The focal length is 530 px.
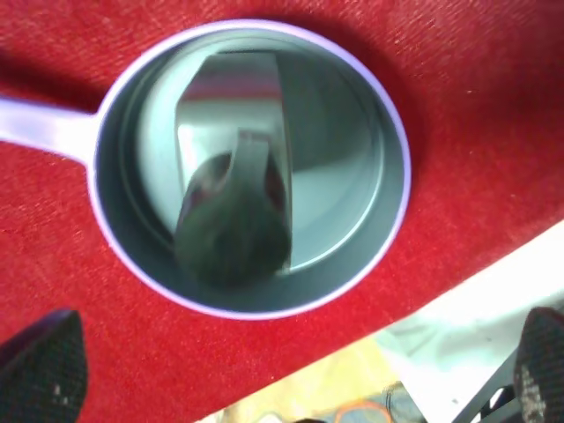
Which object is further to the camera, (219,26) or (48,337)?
(219,26)

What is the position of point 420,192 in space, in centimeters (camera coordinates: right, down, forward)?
(7.5, -0.9, 28.9)

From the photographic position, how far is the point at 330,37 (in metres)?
0.25

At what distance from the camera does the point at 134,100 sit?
0.850 ft

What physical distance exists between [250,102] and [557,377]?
0.11m

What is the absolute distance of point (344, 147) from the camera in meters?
0.28

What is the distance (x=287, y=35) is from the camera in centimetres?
22.8

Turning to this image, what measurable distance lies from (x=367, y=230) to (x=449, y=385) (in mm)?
331

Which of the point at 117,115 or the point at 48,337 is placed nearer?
the point at 48,337

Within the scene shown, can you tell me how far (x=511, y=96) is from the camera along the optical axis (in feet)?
0.88

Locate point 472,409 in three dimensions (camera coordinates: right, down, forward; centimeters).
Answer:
(14.5, 15.1, 40.9)

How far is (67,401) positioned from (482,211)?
247 millimetres

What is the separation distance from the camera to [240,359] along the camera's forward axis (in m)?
0.33

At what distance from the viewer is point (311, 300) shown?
278 millimetres

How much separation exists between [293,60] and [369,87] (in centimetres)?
4.1

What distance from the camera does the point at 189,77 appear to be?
258 mm

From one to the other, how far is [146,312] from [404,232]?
157 millimetres

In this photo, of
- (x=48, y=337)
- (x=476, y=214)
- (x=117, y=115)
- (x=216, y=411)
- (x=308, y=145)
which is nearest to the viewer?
(x=48, y=337)

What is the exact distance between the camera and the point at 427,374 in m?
0.53

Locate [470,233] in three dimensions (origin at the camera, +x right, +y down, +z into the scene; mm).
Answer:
(106, 14, 301)

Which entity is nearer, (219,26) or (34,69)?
(219,26)

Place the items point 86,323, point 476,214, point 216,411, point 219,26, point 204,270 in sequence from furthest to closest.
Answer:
1. point 216,411
2. point 86,323
3. point 476,214
4. point 219,26
5. point 204,270

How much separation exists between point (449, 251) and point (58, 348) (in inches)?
9.74
